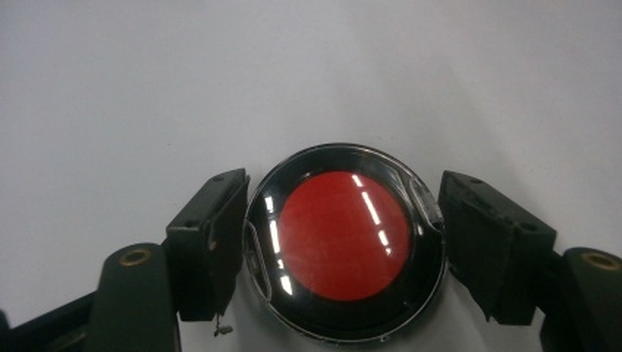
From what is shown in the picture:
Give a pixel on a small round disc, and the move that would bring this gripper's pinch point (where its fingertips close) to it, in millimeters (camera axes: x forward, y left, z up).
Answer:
(345, 242), offset (-31, 0, -10)

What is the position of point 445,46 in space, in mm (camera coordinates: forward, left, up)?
(142, -60, 58)

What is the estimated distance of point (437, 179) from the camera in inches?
4.43

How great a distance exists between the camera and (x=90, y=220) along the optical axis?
0.352ft

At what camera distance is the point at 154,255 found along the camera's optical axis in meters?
0.063

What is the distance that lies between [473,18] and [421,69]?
0.145ft

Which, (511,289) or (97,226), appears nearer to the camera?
(511,289)

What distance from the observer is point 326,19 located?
0.149 m

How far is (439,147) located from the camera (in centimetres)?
11.9

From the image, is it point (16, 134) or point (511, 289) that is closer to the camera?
point (511, 289)

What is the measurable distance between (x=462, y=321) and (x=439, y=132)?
0.218 feet

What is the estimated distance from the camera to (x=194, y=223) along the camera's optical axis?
0.219ft

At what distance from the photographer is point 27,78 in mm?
134

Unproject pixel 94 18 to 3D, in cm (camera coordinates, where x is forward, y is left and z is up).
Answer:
(15.0, 10.2, 7.4)

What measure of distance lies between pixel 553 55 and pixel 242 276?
6.27 inches

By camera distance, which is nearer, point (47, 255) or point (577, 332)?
point (577, 332)

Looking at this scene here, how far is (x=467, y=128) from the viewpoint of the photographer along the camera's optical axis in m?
0.123

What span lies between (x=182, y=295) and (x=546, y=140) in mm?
135
